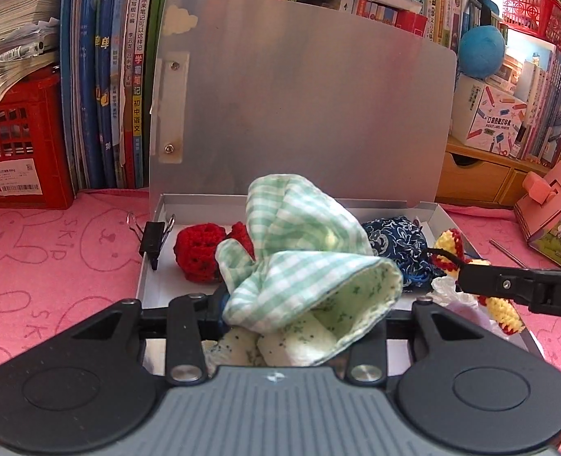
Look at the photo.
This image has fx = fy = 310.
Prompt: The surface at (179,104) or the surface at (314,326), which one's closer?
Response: the surface at (314,326)

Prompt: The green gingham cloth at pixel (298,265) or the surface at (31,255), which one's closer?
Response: the green gingham cloth at pixel (298,265)

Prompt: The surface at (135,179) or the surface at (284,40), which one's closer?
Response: the surface at (284,40)

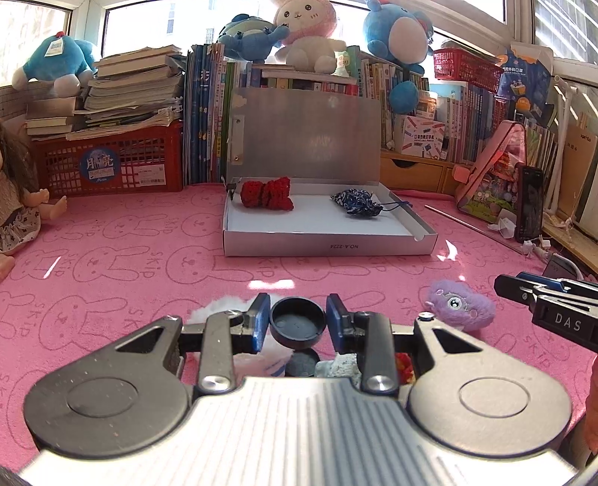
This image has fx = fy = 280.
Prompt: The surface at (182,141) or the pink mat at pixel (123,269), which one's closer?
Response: the pink mat at pixel (123,269)

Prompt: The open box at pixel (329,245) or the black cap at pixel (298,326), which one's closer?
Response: the black cap

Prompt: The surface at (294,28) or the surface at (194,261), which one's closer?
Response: the surface at (194,261)

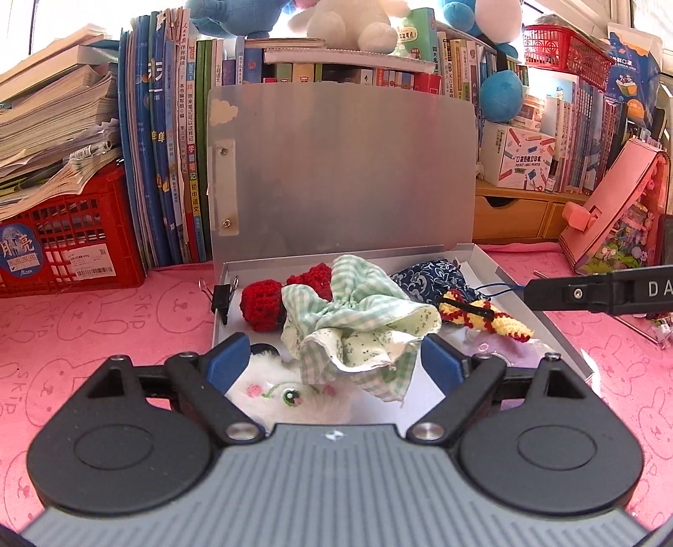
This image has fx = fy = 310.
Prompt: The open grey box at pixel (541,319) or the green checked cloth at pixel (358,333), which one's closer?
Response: the green checked cloth

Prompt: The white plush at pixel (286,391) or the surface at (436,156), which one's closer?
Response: the white plush at pixel (286,391)

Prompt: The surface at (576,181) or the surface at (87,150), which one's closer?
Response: the surface at (87,150)

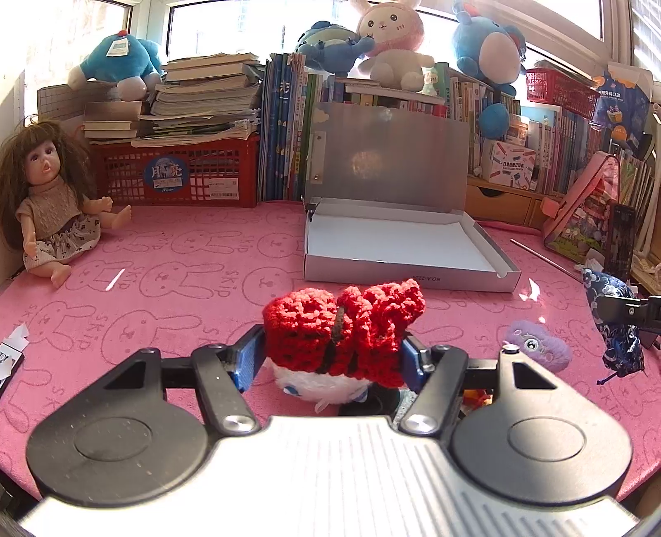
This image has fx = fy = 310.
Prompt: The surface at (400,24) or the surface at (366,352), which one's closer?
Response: the surface at (366,352)

